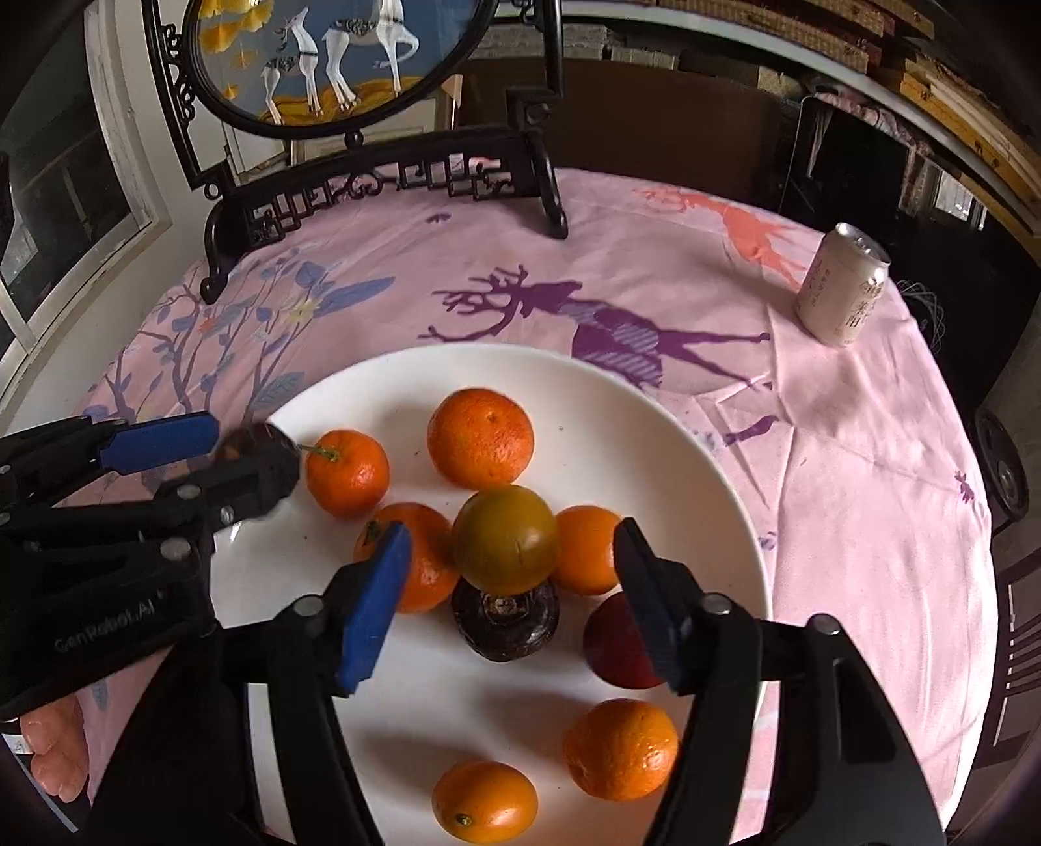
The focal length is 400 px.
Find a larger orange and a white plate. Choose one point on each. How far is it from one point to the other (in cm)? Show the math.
Larger orange: at (479, 433), depth ≈ 16.1 cm
White plate: at (435, 706), depth ≈ 13.1 cm
Offset in the image plane ≈ 11.2 cm
Depth offset = 16.1 - 13.1 = 3.0 cm
Distance = √(offset in the image plane² + depth offset²) = √(11.2² + 3.0²) = 11.6 cm
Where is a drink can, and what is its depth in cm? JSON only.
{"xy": [837, 274], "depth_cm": 20.9}
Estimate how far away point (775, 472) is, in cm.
18.4
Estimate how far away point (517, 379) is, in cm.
19.9
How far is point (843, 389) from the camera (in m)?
0.213
